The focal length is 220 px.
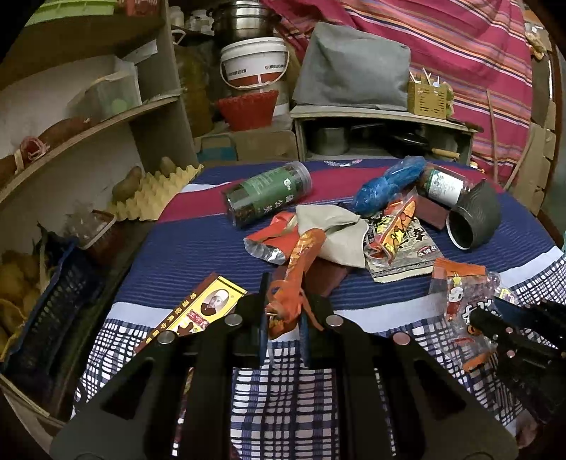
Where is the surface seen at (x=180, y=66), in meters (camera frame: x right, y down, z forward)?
(-0.375, -0.582, 0.579)

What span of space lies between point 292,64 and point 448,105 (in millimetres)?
731

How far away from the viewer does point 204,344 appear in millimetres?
60

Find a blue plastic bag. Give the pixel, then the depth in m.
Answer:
(389,184), 0.262 m

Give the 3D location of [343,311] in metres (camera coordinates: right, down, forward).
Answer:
(0.054, 0.077, 0.181)

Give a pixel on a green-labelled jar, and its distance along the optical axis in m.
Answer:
(269, 195), 0.292 m

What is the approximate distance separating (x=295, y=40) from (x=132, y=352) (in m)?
1.26

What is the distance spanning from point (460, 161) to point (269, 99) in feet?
2.69

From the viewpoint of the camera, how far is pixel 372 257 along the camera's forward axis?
217 mm

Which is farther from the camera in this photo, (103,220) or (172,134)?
(172,134)

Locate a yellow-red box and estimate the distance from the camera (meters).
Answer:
(198, 311), 0.175 meters

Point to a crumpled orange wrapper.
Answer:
(301, 258)

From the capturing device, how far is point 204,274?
23.8 centimetres

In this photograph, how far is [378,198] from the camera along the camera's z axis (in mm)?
258

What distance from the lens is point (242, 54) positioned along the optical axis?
0.67m

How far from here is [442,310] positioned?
14.6cm

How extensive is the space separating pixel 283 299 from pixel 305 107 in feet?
2.92

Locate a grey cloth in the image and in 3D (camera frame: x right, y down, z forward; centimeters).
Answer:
(333,230), at (5.2, 0.5, 22.5)

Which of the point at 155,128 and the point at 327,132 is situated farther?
the point at 327,132

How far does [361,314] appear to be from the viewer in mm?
177

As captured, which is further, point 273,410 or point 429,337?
point 429,337

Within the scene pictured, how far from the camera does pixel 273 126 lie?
2.260ft
